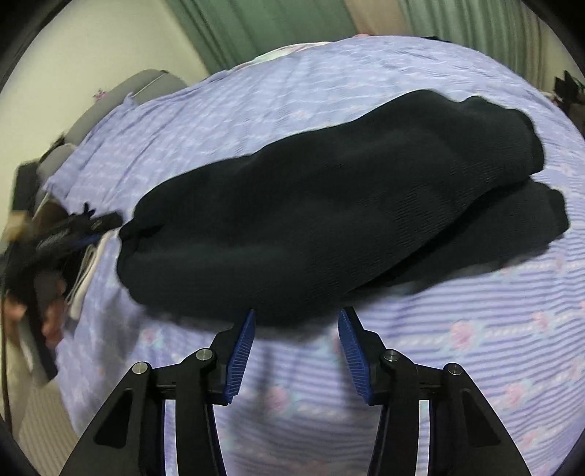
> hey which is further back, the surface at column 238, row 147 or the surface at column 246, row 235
The surface at column 238, row 147
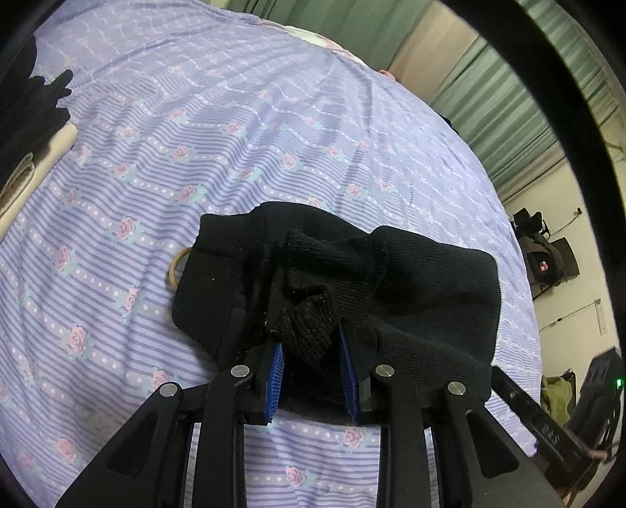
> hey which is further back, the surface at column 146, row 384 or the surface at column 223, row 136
The surface at column 223, row 136
